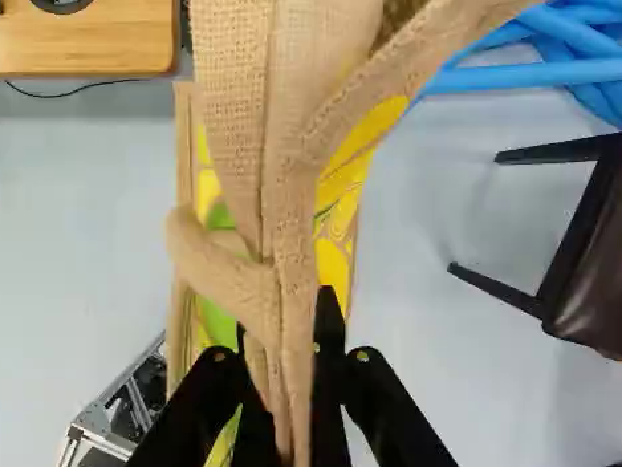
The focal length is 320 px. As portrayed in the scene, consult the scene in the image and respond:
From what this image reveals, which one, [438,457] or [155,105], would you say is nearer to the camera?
[438,457]

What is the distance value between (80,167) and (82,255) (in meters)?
0.292

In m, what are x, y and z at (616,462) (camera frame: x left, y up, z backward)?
(-1.110, -0.834, -1.207)

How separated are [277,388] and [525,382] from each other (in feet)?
4.455

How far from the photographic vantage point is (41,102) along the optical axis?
0.955 metres

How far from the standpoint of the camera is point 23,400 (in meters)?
1.069

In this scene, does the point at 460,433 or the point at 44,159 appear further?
the point at 460,433

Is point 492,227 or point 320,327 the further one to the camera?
point 492,227

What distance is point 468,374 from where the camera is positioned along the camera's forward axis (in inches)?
44.54

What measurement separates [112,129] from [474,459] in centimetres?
167.5

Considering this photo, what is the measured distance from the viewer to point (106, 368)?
1070 mm

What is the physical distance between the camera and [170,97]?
0.993 meters

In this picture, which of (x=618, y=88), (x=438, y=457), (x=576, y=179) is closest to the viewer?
(x=438, y=457)

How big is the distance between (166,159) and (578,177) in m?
1.339

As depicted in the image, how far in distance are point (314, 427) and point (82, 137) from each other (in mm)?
1209

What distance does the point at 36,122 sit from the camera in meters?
0.962

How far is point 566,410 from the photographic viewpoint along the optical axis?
1.167 meters

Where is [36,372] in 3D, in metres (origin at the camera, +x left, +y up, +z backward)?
(0.968, -0.490, -1.059)

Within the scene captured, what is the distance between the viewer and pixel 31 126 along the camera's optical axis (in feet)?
3.157

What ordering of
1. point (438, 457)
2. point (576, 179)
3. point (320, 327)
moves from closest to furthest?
point (438, 457), point (320, 327), point (576, 179)

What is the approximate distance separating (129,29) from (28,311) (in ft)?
3.874

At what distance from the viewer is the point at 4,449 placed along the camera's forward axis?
1.088 m

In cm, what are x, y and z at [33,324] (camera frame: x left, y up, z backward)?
(96.1, -31.6, -103.8)
